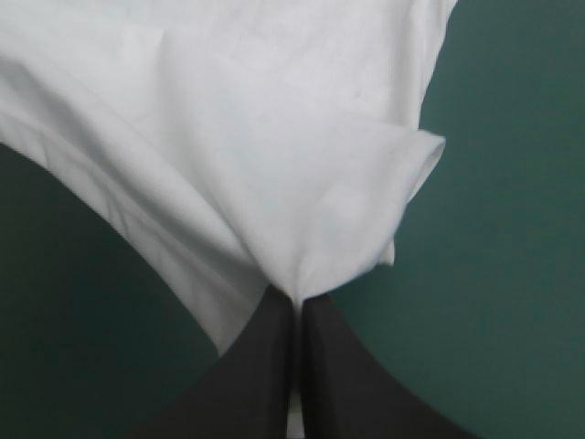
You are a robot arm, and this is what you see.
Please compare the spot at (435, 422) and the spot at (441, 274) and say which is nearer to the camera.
The spot at (435, 422).

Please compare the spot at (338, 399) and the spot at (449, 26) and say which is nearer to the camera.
The spot at (338, 399).

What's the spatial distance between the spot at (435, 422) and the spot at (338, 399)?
1.4 centimetres.

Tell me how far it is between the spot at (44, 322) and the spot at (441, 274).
20.6 centimetres.

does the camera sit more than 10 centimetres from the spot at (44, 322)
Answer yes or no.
Yes.

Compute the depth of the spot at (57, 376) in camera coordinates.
23.5 centimetres.

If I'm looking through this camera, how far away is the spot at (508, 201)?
23.2 centimetres.

